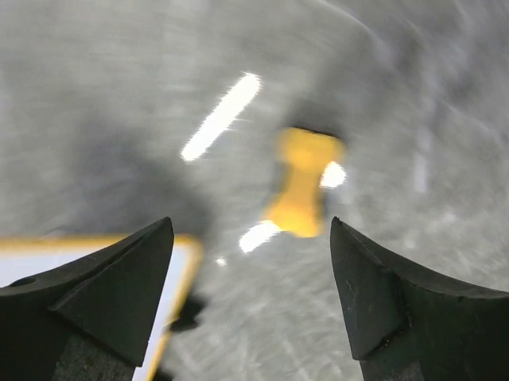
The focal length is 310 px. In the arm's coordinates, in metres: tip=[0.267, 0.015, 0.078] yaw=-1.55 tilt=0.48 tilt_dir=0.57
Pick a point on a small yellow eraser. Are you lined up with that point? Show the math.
Small yellow eraser: at (306, 151)
Where the gripper would land: (283, 166)
Gap right in the image ≈ 0.017 m
Gap up in the image ≈ 0.020 m
Image right, in the arm's axes = (cos(yaw), sin(yaw)) = (cos(-1.55), sin(-1.55)) = (0.021, -1.000)
Image up, in the arm's axes = (-sin(yaw), cos(yaw)) = (1.000, 0.021)
Move = gap right · image right + gap up · image up = 0.017 · (0.021, -1.000) + 0.020 · (1.000, 0.021) = (0.020, -0.017) m
New position = tip + move = (0.267, 0.015) + (0.020, -0.017) = (0.287, -0.002) m
Distance to move = √(0.020² + (-0.017)²) = 0.026 m
Lined up (within 0.02 m)? 0.026 ≥ 0.02, so no
